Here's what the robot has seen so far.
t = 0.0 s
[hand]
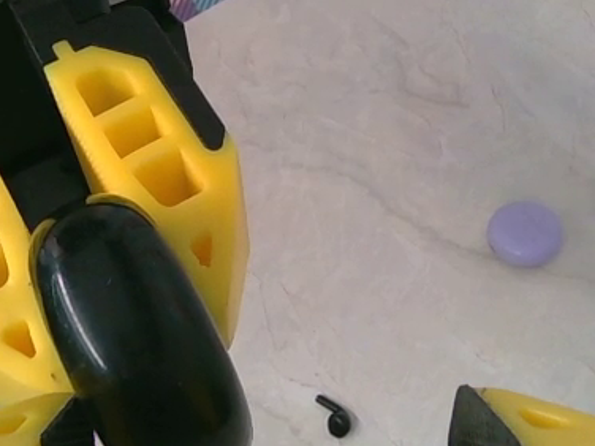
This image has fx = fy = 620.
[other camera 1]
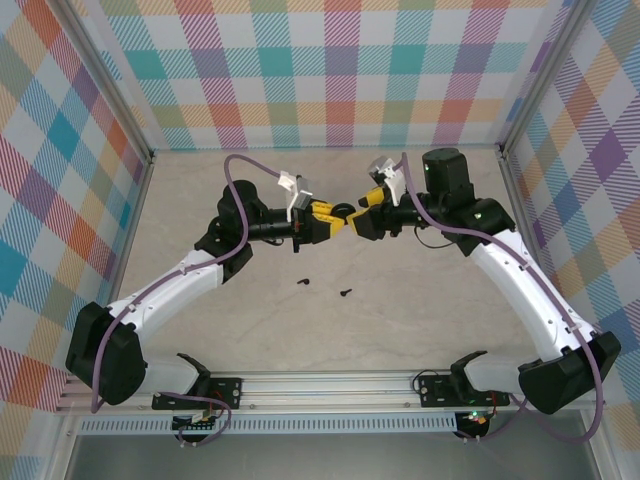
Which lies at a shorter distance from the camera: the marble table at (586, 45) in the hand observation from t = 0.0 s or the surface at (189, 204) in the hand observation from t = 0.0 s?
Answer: The surface at (189, 204) in the hand observation from t = 0.0 s.
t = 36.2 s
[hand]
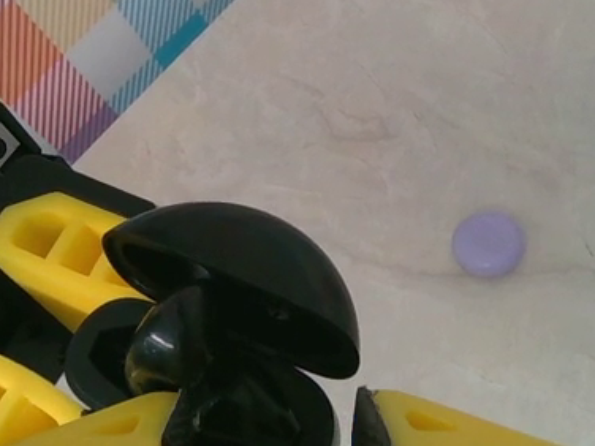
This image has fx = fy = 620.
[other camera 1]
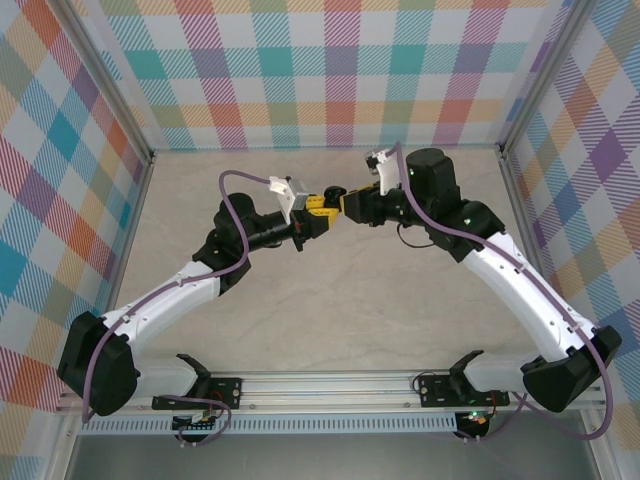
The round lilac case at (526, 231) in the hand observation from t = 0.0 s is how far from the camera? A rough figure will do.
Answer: Roughly 45 centimetres.
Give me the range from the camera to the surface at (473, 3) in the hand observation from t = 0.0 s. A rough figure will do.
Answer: Roughly 61 centimetres.
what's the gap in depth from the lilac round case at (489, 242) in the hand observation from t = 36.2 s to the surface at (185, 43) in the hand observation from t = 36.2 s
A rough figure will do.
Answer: Roughly 37 centimetres.
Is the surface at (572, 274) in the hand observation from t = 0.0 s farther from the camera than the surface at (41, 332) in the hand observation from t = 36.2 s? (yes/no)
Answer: Yes.
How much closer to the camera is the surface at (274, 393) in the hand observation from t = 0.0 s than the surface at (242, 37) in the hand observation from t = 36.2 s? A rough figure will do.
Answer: 28 centimetres.
